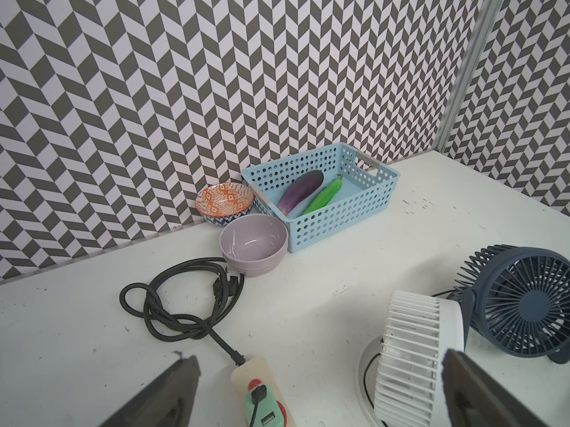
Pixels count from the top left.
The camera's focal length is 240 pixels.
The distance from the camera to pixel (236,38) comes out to 16.7 inches.
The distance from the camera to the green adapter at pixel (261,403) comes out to 9.5 inches.
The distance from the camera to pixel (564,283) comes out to 10.0 inches.
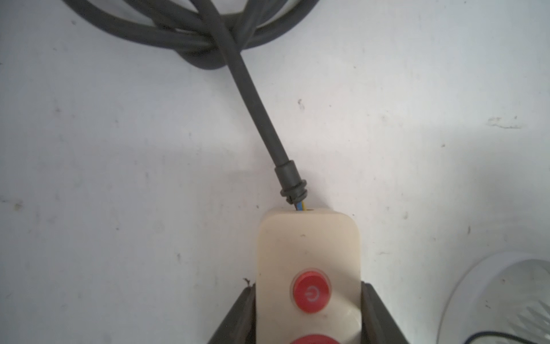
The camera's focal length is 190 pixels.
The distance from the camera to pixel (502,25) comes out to 5.9 inches.
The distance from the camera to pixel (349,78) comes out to 4.7 inches.
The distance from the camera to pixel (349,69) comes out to 4.7 inches.
